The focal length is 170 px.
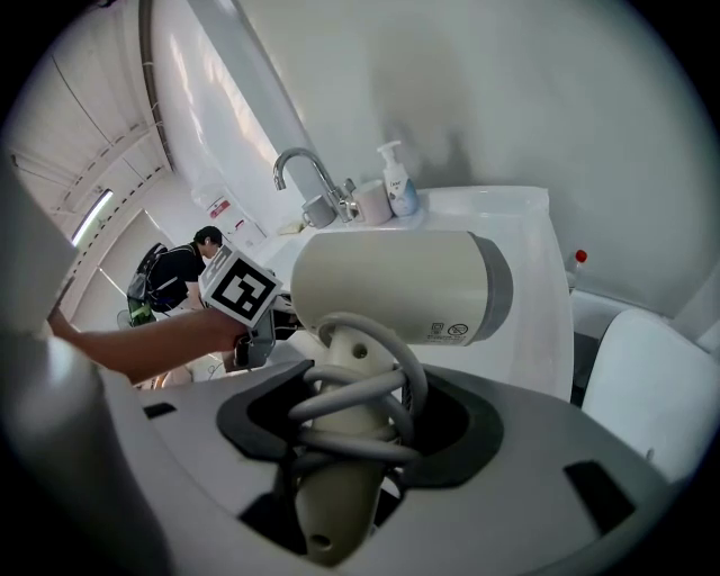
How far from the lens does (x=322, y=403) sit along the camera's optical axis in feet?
0.204

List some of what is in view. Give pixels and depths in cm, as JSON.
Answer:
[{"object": "hair dryer", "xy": [395, 287], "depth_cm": 8.4}]

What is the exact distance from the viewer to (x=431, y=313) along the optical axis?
0.275ft

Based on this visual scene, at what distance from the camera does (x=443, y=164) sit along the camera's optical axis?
1.288 feet

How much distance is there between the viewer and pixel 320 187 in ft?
2.245

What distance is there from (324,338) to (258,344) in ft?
0.507

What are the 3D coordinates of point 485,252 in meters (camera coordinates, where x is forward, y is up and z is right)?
(0.082, 0.017, 0.071)

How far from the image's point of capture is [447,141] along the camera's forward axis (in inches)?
13.35

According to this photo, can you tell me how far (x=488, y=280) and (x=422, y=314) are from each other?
1.58 inches

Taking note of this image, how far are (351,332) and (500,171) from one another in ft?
1.738

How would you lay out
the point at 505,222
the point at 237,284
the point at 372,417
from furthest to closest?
the point at 505,222, the point at 237,284, the point at 372,417

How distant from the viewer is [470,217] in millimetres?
322

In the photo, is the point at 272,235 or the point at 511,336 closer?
the point at 511,336

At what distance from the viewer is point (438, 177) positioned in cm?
42.7

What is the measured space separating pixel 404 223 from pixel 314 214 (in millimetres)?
303

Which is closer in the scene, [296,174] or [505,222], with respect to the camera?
[505,222]

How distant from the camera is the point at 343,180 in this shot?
63.3cm

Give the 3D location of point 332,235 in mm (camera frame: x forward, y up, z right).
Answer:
(101, 29, -16)
